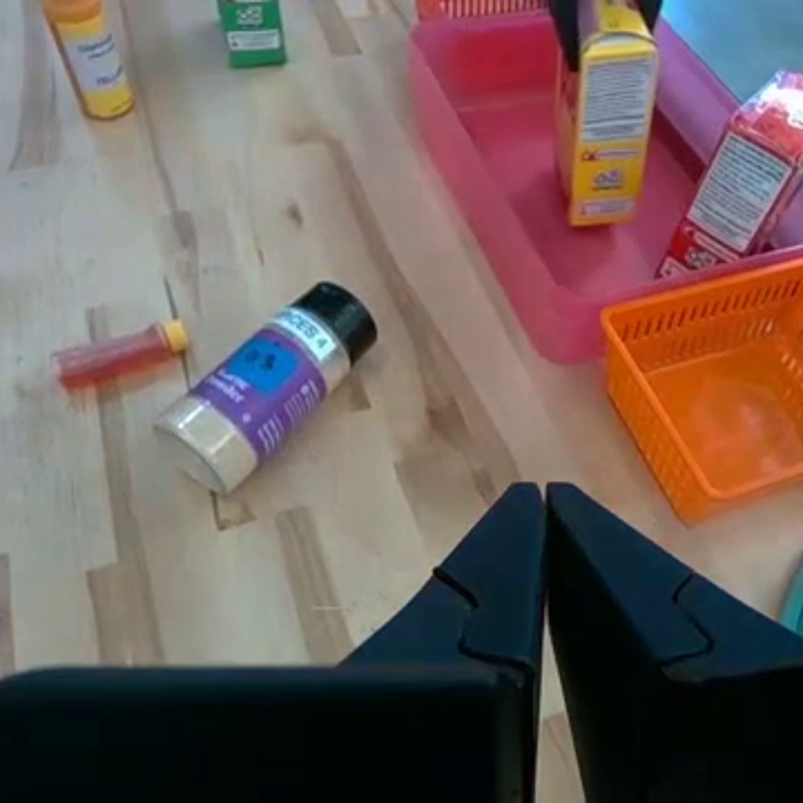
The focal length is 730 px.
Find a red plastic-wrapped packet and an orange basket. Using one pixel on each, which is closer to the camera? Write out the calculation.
Red plastic-wrapped packet: pixel (784, 123), depth: about 35.1 cm
Orange basket: pixel (768, 375), depth: about 42.4 cm
Comparison: 35.1 < 42.4
Closer: red plastic-wrapped packet
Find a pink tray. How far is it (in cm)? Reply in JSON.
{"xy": [505, 134], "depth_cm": 52.6}
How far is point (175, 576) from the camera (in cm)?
32.2
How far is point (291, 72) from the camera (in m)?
0.542
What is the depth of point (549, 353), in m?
0.408
